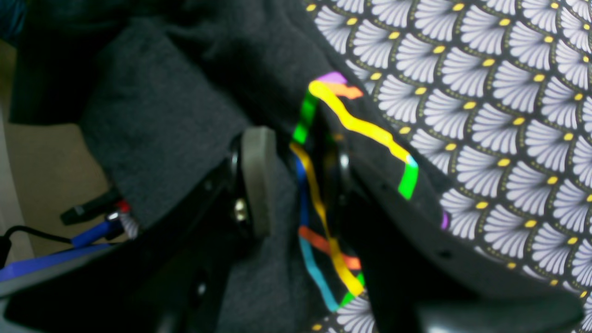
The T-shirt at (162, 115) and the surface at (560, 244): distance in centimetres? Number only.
23.7
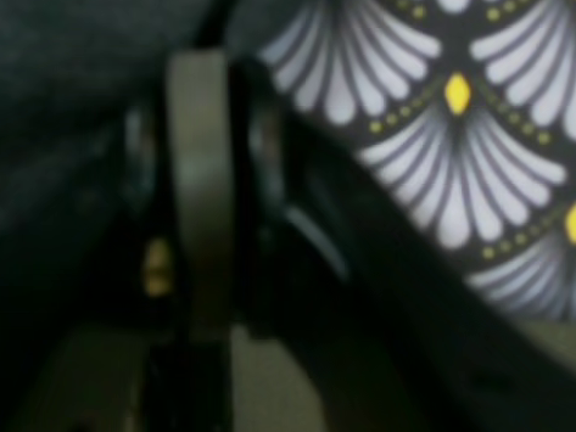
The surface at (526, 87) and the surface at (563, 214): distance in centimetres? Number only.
2.1
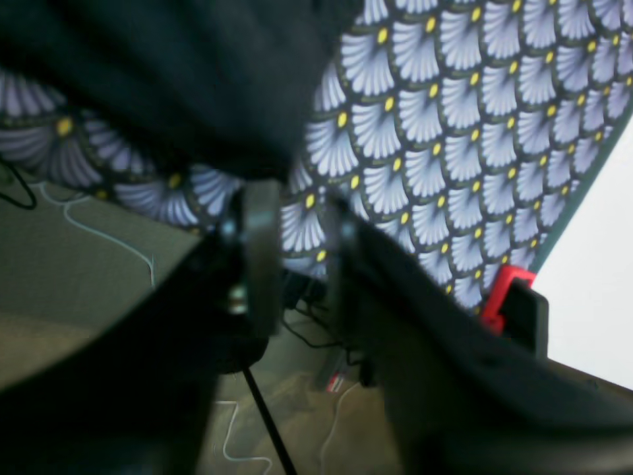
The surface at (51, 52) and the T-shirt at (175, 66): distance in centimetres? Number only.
3.8
